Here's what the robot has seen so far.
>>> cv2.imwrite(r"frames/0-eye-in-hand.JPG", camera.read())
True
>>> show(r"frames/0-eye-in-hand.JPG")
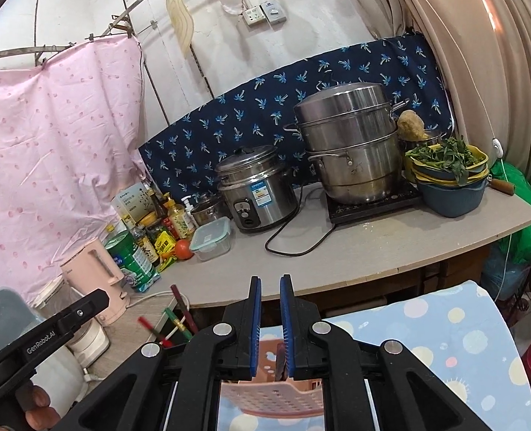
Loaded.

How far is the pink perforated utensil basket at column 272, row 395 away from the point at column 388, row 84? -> approx. 40.1 inches
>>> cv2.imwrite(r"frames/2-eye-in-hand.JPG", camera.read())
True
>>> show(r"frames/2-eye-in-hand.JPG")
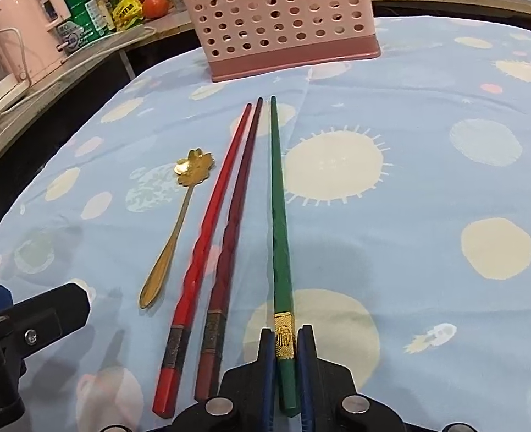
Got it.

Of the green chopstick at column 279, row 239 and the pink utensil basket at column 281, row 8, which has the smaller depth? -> the green chopstick
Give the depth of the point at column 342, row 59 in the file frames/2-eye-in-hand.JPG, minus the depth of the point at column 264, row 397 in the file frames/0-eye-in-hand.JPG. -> 3.2 inches
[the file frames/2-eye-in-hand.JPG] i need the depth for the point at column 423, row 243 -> approx. 5.4 inches
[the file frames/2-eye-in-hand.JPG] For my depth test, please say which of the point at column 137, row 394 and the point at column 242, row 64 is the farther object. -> the point at column 242, row 64
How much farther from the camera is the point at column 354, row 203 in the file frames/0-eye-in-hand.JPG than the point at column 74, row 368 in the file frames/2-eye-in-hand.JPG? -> 19.0 inches
